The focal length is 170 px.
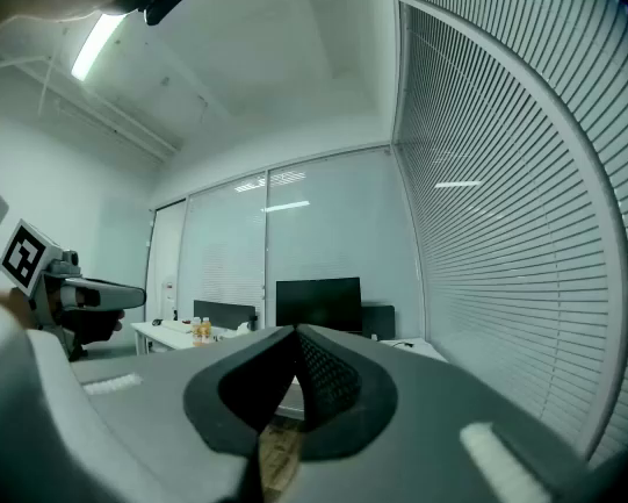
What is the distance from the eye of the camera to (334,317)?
109.3cm

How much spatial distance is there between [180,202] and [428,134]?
8.953 feet

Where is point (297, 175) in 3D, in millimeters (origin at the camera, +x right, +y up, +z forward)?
(-144, 694, 1525)

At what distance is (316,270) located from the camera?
1356 mm

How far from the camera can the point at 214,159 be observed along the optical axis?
6.105 ft

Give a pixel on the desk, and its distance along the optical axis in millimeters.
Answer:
(166,333), 1059 millimeters

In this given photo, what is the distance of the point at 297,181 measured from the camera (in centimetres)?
151.4

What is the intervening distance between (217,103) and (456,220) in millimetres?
2627

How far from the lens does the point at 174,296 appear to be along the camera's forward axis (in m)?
1.726

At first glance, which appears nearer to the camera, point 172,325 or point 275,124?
point 172,325

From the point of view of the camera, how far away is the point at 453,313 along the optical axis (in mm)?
739

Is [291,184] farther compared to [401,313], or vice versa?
[291,184]

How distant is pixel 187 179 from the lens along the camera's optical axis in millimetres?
1959

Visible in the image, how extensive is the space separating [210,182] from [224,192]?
11.48 inches

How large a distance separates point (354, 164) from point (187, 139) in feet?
8.965

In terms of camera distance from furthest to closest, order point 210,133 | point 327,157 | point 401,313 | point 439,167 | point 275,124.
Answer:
point 210,133 → point 275,124 → point 327,157 → point 401,313 → point 439,167

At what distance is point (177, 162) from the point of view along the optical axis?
84.03 inches

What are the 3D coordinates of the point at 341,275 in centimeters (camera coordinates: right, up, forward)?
(20.8, -18.2, 130.3)
